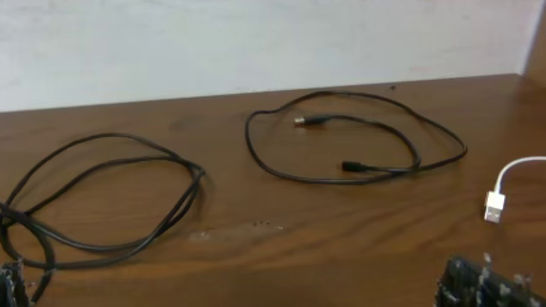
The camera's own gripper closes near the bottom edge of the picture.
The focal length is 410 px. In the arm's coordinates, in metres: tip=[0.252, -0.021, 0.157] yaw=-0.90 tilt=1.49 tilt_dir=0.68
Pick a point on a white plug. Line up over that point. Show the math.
White plug: pixel (497, 204)
Spot straight below the gripper: below the picture
Gap right in the picture ≈ 0.230 m
Gap up in the picture ≈ 0.229 m
Picture right, in the arm's axes = (cos(yaw), sin(yaw)) = (cos(-0.90), sin(-0.90)) = (0.622, -0.783)
Picture up, in the arm's axes = (-sin(yaw), cos(yaw)) = (0.783, 0.622)
Move = gap right · picture right + gap up · picture up = 0.230 · (0.622, -0.783) + 0.229 · (0.783, 0.622) = (0.322, -0.038) m
Target = tip + move = (0.252, -0.021) + (0.322, -0.038) = (0.574, -0.059) m
Distance to move = √(0.322² + (-0.038)²) = 0.324 m
Lined up before moving (within 0.02 m)? 0.324 ≥ 0.02, so no
